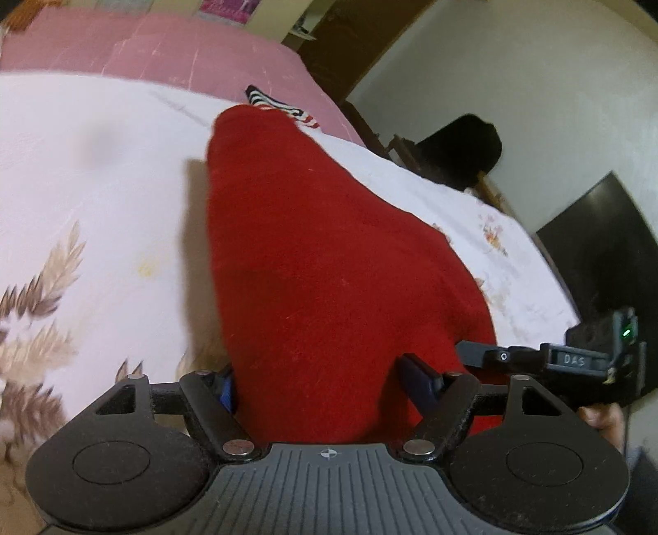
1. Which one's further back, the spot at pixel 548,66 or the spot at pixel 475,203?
The spot at pixel 548,66 is more distant.
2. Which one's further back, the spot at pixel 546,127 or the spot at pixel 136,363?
The spot at pixel 546,127 is more distant.
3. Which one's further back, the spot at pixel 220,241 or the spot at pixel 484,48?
The spot at pixel 484,48 is more distant.
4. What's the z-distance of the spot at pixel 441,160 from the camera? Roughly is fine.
Depth: 218 cm.
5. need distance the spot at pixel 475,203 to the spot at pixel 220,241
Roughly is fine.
It comes to 63 cm.
